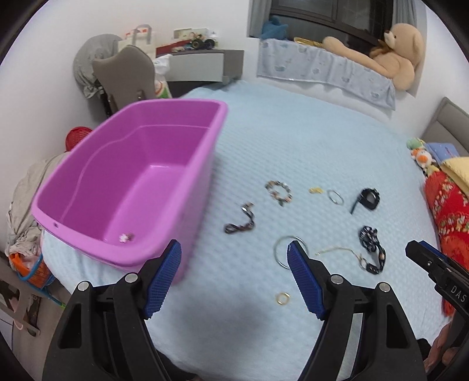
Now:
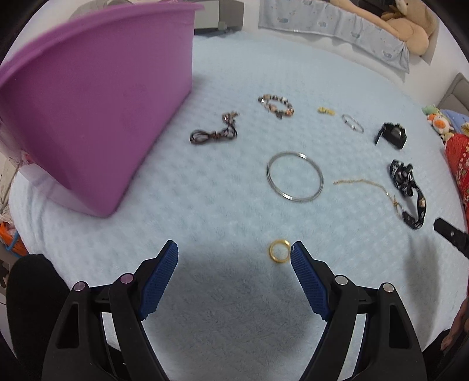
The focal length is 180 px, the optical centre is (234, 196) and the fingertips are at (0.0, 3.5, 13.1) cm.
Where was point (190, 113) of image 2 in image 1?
[218, 202]
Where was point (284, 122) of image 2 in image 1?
[284, 209]
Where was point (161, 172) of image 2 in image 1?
[209, 254]
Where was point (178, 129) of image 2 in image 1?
[212, 218]
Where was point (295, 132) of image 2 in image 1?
[292, 217]
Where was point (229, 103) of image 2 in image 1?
[245, 192]
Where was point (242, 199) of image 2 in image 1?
[261, 271]
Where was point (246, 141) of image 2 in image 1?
[260, 229]
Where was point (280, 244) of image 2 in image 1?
[282, 295]
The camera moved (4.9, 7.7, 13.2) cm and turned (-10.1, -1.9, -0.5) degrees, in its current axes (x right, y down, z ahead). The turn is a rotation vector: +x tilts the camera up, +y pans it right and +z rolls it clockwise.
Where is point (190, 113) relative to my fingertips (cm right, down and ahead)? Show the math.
In image 1: (218, 202)
Lens distortion: too large to triangulate
Estimated depth ≈ 26.2 cm
Right of the camera ≈ -7.1 cm
Down from the camera ≈ -13.2 cm
From the fingertips = (right, down, depth) - fingertips = (-7.1, -13.2, 26.2) - (0.0, 3.5, 13.1) = (-7.1, -16.7, 13.1) cm
Would the fingertips close on that exact spot? no
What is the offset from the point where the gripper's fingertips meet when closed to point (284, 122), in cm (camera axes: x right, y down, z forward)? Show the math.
In image 1: (284, 209)
Lens distortion: too large to triangulate
Estimated depth ≈ 25.9 cm
Right of the camera ≈ 7.8 cm
Down from the camera ≈ -11.6 cm
From the fingertips = (right, down, depth) - fingertips = (7.8, -11.6, 25.9) - (0.0, 3.5, 13.1) = (7.8, -15.1, 12.8) cm
Would the fingertips close on that exact spot? no
